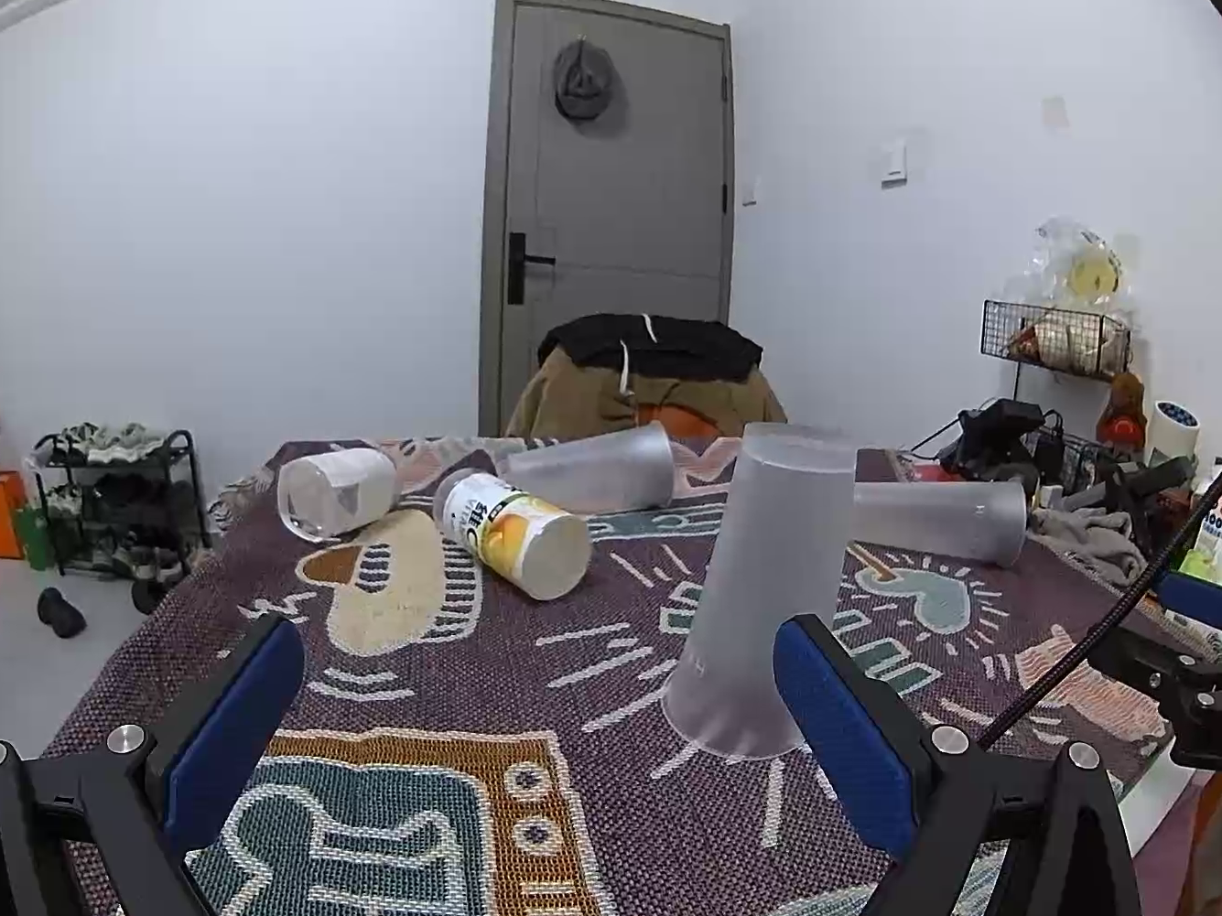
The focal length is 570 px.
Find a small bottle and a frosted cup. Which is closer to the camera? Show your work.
Small bottle: pixel (537, 545), depth ~ 36.3 cm
Frosted cup: pixel (776, 562), depth ~ 21.9 cm
Compare the depths: 21.9 < 36.3
Answer: frosted cup
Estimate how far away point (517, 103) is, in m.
1.603
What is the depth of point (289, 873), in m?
0.158
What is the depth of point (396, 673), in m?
0.294
